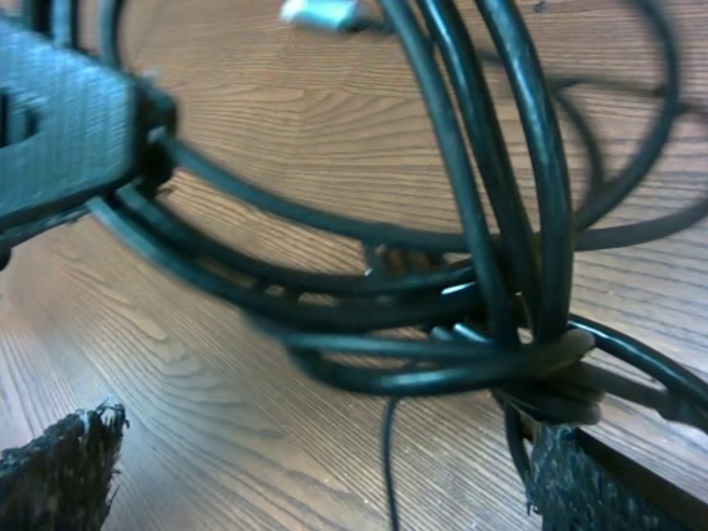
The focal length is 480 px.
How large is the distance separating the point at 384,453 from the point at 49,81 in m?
0.28

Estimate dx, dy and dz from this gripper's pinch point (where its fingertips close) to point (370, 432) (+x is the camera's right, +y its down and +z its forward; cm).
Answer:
(1.6, 7.5, 21.9)

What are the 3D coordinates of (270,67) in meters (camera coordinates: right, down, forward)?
(-0.096, -0.227, 0.540)

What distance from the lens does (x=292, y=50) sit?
52.7 centimetres

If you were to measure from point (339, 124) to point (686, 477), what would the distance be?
352 mm

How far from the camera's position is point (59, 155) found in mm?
70

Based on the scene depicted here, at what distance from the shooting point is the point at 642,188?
278 millimetres

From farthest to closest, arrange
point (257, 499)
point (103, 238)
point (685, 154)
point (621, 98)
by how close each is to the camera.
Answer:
1. point (103, 238)
2. point (257, 499)
3. point (621, 98)
4. point (685, 154)

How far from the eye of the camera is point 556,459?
8.9 centimetres

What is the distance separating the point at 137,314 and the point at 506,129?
1.348ft

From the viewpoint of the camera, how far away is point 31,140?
7.0cm

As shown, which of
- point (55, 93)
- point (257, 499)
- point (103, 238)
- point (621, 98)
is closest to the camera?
point (55, 93)

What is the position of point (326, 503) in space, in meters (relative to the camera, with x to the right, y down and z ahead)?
(-0.018, 0.156, 0.312)

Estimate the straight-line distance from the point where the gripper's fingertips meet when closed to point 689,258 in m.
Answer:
0.24

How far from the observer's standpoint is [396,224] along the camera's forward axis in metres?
0.36

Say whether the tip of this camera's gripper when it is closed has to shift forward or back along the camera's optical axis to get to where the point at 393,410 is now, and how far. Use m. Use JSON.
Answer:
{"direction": "forward", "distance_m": 0.216}

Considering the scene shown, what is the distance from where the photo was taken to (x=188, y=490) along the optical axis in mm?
382

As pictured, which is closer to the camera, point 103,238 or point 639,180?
point 639,180

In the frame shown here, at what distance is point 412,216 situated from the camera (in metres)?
0.36

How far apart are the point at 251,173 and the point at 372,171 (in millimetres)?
152

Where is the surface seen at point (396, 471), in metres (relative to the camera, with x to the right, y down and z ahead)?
(0.026, 0.126, 0.295)

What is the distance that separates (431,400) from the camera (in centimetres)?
30.0

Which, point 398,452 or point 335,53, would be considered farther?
point 335,53

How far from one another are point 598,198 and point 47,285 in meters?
0.70

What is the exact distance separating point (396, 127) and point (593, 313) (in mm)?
216

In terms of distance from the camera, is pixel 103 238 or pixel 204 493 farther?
pixel 103 238

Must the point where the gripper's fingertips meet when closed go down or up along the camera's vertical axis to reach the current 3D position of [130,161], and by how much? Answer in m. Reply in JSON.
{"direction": "up", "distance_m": 0.050}
